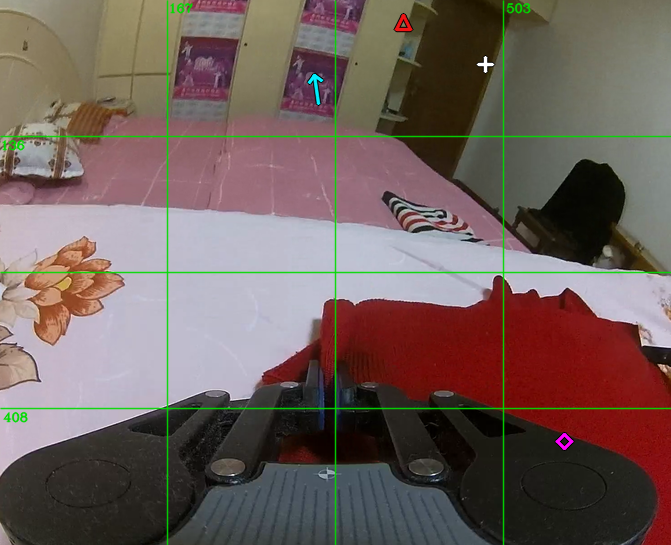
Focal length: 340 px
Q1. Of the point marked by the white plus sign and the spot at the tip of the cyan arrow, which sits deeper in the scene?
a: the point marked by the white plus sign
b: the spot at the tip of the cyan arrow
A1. a

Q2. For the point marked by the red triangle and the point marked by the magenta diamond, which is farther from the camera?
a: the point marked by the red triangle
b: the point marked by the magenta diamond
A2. a

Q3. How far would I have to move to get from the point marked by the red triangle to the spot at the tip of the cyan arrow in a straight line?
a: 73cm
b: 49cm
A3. a

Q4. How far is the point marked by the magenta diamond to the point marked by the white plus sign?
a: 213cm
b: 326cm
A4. b

